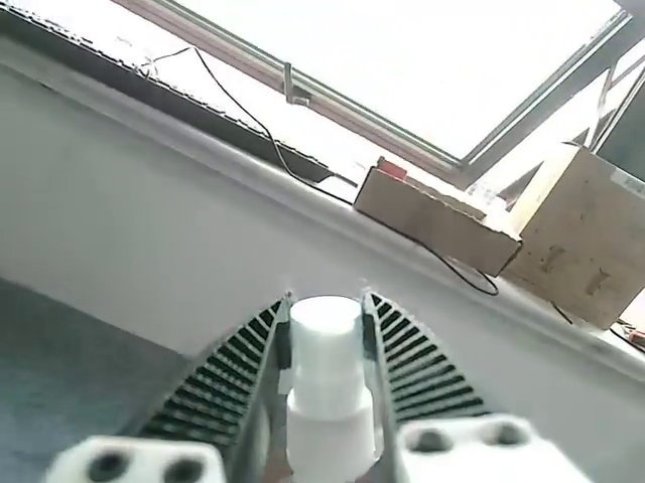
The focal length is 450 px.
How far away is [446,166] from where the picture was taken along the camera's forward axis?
76.5 centimetres

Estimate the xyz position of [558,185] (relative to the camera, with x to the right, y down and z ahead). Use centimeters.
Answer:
(25.5, -6.1, 49.4)

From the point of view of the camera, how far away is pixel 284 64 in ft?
2.242

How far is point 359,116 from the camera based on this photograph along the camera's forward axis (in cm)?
73.5

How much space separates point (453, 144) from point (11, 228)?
0.652 m

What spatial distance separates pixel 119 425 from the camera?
0.433m

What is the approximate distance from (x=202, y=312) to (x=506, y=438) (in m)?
0.504

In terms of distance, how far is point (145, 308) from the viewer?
54.1 centimetres

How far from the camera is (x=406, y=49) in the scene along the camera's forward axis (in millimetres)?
684

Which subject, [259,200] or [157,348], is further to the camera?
[157,348]

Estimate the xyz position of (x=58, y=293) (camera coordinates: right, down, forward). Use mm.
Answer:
(-306, 60, 530)

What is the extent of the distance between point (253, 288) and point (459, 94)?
455 millimetres

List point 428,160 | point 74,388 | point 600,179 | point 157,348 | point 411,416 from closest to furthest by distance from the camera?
point 411,416, point 74,388, point 600,179, point 157,348, point 428,160

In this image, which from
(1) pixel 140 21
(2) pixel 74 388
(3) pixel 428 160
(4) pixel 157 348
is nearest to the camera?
(2) pixel 74 388

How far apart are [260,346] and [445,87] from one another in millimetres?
695

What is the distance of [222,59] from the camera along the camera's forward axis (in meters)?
0.676

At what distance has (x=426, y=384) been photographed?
9.0cm

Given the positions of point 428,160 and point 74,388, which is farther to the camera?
point 428,160

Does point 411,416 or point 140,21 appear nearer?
point 411,416

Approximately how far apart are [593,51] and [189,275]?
0.630 m

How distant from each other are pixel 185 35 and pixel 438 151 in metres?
0.435

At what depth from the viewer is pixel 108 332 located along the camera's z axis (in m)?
0.542

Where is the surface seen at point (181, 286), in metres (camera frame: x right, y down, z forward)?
(-0.165, 0.052, 0.534)
